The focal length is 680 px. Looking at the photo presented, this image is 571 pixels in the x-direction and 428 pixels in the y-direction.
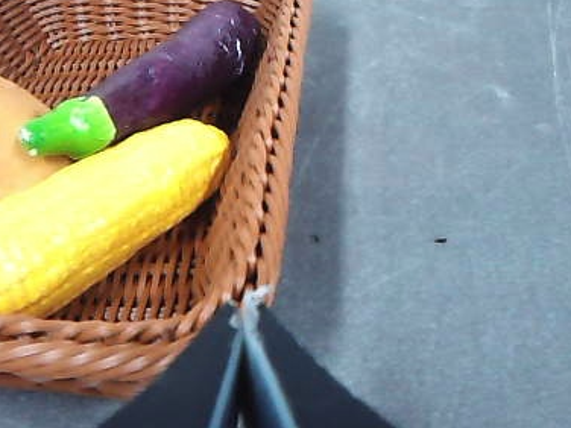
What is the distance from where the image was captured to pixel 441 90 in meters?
0.372

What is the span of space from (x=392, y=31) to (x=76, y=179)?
24.9cm

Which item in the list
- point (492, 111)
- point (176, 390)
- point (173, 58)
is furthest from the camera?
point (492, 111)

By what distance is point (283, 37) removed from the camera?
0.950 ft

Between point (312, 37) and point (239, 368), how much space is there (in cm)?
33.8

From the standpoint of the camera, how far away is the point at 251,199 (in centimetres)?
21.0

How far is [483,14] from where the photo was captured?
0.430 meters

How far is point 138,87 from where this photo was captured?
0.883ft

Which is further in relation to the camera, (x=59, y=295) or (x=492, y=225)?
(x=492, y=225)

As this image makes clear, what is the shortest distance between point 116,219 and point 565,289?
17.2 centimetres

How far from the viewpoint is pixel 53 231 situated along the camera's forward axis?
224mm

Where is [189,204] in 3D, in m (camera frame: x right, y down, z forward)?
(-0.037, -0.004, 0.263)

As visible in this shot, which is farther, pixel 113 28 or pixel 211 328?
pixel 113 28

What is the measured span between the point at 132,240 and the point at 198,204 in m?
0.035

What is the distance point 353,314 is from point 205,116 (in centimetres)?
12.1

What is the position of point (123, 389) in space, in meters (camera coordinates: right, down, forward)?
(-0.047, 0.051, 0.200)

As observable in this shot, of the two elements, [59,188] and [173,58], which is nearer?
[59,188]

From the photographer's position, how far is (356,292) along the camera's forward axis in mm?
272

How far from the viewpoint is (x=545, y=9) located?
1.419ft

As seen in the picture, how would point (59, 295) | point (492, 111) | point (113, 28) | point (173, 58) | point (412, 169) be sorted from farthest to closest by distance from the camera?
point (113, 28), point (492, 111), point (412, 169), point (173, 58), point (59, 295)

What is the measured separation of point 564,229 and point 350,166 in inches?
3.79

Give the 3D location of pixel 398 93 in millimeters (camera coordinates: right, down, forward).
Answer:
(61, -65, 371)

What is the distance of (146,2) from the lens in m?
0.387
